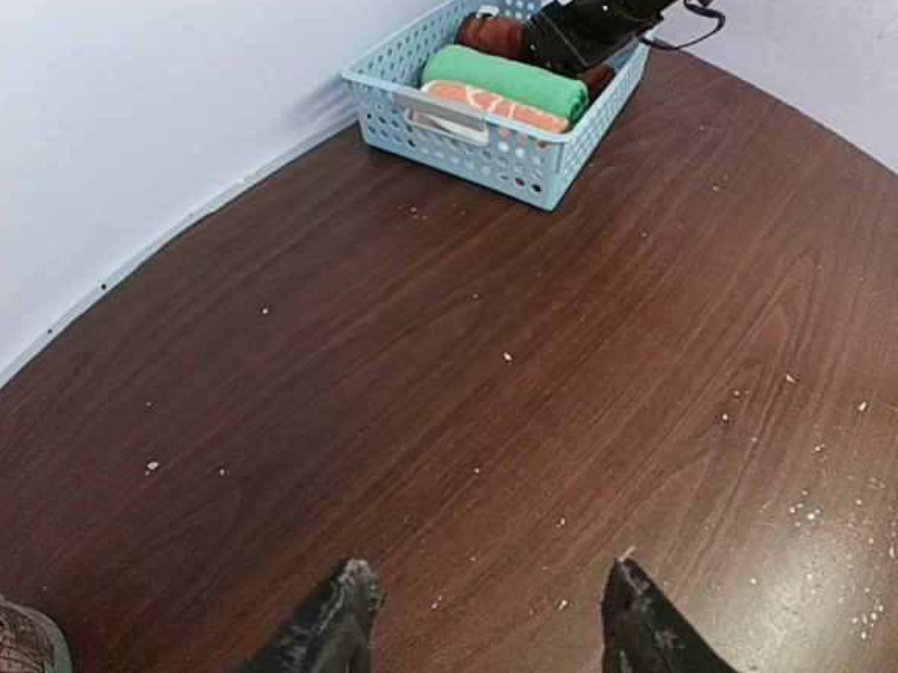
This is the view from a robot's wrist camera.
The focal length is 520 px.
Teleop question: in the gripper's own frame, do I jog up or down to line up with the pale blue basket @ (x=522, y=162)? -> Up
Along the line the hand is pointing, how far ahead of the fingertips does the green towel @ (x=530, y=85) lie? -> Roughly 15.1 inches
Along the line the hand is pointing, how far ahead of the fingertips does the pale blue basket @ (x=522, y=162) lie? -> Roughly 13.0 inches
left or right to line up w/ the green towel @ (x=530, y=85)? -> Right
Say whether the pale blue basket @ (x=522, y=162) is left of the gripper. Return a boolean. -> False
